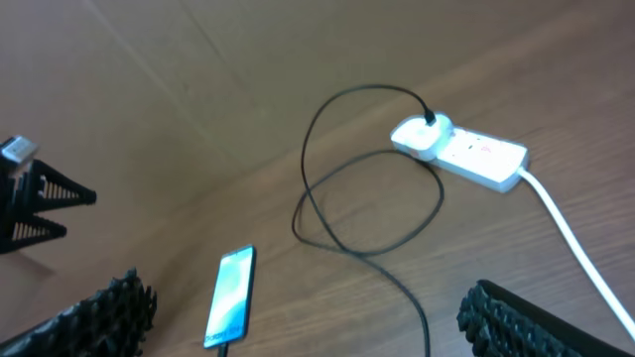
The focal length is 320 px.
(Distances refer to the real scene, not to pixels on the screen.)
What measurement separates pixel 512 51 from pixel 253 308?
62.2cm

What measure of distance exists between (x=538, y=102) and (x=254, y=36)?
0.48 m

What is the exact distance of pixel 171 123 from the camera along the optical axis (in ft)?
2.25

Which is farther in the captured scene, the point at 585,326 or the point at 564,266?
the point at 564,266

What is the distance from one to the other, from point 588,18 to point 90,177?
1044mm

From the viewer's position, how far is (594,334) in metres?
0.27

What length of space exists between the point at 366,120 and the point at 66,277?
0.93 meters

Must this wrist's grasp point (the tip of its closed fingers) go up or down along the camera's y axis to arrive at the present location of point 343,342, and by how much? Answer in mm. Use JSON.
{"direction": "down", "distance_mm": 158}

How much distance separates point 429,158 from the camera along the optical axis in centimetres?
46.1

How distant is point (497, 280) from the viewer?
1.099 feet

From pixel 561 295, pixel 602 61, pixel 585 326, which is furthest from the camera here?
pixel 602 61

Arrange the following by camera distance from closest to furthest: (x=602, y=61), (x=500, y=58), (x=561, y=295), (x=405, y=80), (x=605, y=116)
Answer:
(x=561, y=295) < (x=605, y=116) < (x=602, y=61) < (x=500, y=58) < (x=405, y=80)

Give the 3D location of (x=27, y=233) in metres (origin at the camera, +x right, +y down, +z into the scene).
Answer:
(-0.395, 0.078, 0.438)

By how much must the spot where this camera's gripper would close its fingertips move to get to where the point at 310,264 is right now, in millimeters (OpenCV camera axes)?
(-6, 95, 384)

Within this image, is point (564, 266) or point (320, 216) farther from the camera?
point (320, 216)

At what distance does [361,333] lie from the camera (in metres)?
0.37

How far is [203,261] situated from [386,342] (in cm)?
39.7

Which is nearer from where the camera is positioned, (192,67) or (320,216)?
(320,216)

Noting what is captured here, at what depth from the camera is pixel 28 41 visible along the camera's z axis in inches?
22.44

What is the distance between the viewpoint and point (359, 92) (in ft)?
2.17

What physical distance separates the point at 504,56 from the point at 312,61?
13.79 inches

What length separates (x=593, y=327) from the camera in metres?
0.27

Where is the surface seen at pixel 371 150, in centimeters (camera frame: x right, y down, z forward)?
(10.4, -4.9, 58.9)

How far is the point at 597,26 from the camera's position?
51.0 cm

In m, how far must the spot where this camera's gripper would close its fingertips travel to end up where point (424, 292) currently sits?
0.31

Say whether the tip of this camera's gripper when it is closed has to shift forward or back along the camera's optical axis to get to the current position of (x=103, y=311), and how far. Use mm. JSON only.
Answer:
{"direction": "back", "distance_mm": 22}

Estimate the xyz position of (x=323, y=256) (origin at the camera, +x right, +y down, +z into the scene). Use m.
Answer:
(0.014, 0.117, 0.476)
